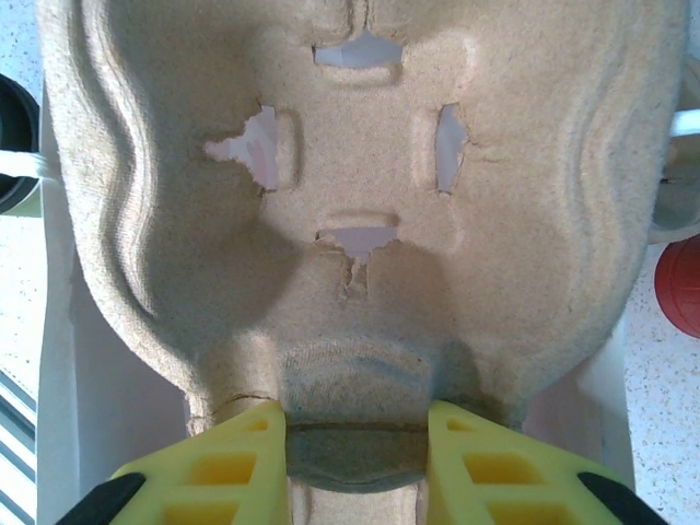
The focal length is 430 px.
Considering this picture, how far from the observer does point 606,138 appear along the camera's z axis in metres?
0.071

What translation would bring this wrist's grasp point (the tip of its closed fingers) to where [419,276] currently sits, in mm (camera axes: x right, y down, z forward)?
(15, -32, 10)

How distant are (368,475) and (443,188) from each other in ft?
0.229

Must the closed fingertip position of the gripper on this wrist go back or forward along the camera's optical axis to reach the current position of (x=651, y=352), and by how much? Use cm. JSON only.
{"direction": "forward", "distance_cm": 24.6}

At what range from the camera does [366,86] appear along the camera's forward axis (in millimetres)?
103

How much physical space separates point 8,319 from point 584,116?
0.436 metres

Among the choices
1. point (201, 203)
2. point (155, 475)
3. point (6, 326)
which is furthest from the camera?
point (6, 326)

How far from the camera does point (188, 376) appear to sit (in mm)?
85

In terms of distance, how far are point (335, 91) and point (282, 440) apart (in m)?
0.079

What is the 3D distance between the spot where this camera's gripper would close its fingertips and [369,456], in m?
0.008

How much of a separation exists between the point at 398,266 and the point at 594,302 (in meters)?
0.043

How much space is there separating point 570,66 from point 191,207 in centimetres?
7.4

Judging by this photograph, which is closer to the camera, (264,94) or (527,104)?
(527,104)

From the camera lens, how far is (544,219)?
8.0 centimetres

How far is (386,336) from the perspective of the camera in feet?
0.280

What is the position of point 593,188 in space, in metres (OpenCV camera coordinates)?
(0.042, -0.013, 0.073)

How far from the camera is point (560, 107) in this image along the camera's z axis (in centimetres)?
7.4

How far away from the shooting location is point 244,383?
0.092 m

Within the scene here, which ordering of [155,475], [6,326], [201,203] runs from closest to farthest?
1. [155,475]
2. [201,203]
3. [6,326]

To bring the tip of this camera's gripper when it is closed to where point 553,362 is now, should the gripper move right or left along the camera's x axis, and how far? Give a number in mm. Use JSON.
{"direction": "right", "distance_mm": 37}

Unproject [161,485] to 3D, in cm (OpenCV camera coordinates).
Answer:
(-2.7, 3.1, 6.1)

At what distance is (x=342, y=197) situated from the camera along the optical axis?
111 millimetres

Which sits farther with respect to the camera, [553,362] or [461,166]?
[461,166]

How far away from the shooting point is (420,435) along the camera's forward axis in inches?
3.22

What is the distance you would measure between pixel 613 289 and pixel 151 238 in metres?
0.084

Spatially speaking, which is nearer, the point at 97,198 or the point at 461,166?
the point at 97,198

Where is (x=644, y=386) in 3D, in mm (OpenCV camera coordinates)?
(234, 96, 338)
